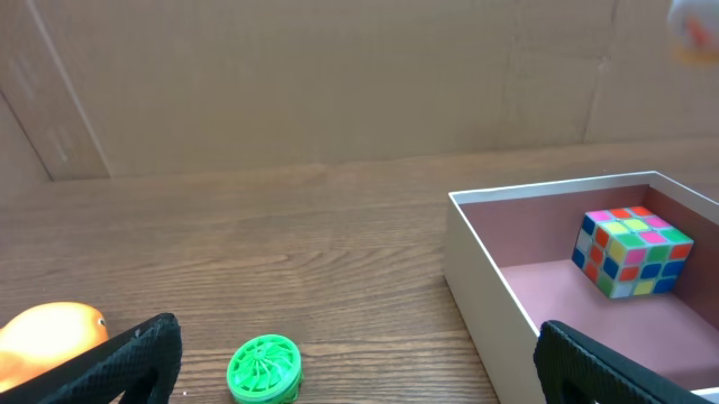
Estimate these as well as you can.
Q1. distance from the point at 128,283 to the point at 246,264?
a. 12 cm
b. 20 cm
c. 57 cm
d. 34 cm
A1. a.

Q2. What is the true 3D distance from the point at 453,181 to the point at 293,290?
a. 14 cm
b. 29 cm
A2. b.

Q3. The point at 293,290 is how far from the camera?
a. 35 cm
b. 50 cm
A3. a.

